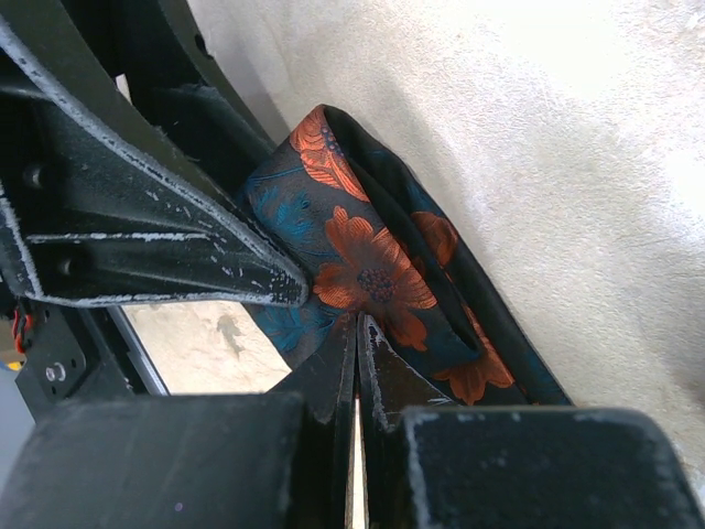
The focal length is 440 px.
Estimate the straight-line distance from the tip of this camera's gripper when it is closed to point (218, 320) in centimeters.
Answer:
10.8

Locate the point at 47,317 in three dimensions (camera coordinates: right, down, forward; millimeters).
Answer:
(-215, 32, 294)

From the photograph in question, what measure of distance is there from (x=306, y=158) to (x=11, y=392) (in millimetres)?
368

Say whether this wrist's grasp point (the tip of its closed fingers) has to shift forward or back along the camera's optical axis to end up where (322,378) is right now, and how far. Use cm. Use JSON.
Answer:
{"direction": "back", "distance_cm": 5.9}

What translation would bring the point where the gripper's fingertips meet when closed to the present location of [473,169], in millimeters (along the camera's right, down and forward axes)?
(41, -54, 3)

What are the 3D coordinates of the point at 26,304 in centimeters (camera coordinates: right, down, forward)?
(-23.4, 2.3, 29.9)

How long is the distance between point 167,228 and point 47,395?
27.3cm

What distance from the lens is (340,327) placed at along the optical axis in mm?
130

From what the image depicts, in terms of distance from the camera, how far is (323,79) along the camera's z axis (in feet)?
0.58

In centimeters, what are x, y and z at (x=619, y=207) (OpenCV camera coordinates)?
(8.0, -2.0, 13.2)

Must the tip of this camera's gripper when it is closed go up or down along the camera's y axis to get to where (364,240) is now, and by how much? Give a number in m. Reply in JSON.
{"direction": "up", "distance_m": 0.027}

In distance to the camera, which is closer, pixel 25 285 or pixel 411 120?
pixel 25 285

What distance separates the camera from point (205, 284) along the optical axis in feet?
0.46

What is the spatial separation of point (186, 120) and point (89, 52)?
0.05 m

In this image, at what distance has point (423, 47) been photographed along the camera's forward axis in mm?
155

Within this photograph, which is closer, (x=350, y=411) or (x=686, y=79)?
(x=350, y=411)

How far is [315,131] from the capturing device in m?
0.13

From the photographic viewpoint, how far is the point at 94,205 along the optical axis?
0.12 meters

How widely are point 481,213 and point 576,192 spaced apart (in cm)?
3.1

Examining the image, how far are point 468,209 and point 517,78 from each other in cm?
4.5

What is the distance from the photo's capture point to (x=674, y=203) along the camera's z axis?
0.411 ft

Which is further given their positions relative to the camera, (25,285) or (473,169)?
(473,169)

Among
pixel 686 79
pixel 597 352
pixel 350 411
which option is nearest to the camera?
pixel 350 411

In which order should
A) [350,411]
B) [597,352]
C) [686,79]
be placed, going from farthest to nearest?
[597,352] > [686,79] > [350,411]

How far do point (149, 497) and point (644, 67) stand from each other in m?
0.15

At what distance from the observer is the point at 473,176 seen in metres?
0.15

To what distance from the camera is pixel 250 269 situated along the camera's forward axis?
136 millimetres
